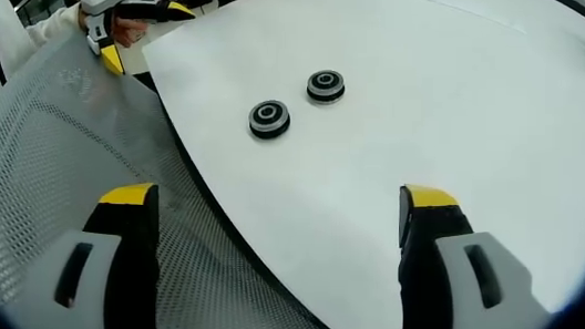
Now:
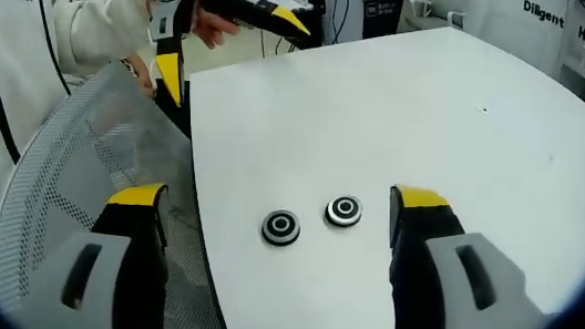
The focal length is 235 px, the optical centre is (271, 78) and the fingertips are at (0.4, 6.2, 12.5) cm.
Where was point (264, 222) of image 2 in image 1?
[249, 117]
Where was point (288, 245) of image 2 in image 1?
[279, 134]
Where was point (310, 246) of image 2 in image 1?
[302, 129]
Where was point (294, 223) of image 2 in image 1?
[280, 107]
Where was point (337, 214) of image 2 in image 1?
[319, 86]
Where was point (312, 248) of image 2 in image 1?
[304, 131]
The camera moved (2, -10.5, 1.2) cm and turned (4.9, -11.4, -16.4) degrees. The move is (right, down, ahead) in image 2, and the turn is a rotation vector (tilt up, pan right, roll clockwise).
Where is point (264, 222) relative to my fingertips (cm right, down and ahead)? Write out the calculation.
Match in image 1: (249, 117)
Lens distortion: too large to triangulate
Depth by eye ≈ 23.5 cm
Right of the camera ≈ -0.8 cm
Down from the camera ≈ 16.7 cm
Offset = (right, down, depth) - fingertips = (-0.8, 16.7, 23.5) - (0.4, 6.2, 12.5) = (-1.2, 10.5, 11.0) cm
Between the fingers? no
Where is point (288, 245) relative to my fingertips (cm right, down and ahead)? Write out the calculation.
Match in image 1: (279, 134)
Lens distortion: too large to triangulate
Depth by eye ≈ 21.7 cm
Right of the camera ≈ 2.0 cm
Down from the camera ≈ 19.0 cm
Offset = (right, down, depth) - fingertips = (2.0, 19.0, 21.7) - (0.4, 6.2, 12.5) = (1.6, 12.8, 9.2) cm
Between the fingers? no
